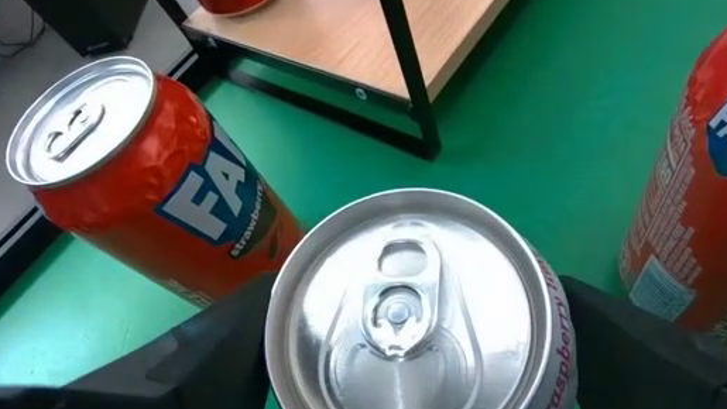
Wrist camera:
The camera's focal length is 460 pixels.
I need the actual distance from the spot at pixel (239, 130) to the spot at pixel (182, 282), not the on-screen one. -> Approximately 0.152 m.
Farther one, the spot at pixel (247, 408) or the spot at pixel (535, 71)? -> It would be the spot at pixel (535, 71).
Does the spot at pixel (662, 268) or the spot at pixel (263, 78) sit farther from the camera? -> The more distant is the spot at pixel (263, 78).
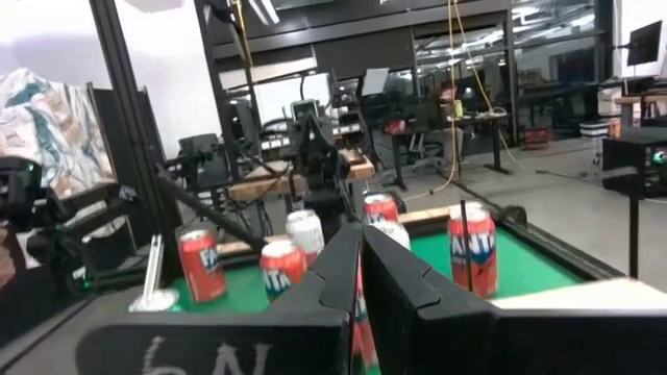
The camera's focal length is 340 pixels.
I need the actual distance from the spot at pixel (420, 23) to the spot at pixel (505, 321), not the on-screen one. -> Approximately 3.624 m.
Does the spot at pixel (560, 260) or the spot at pixel (311, 22) sit farther from the camera? -> The more distant is the spot at pixel (311, 22).
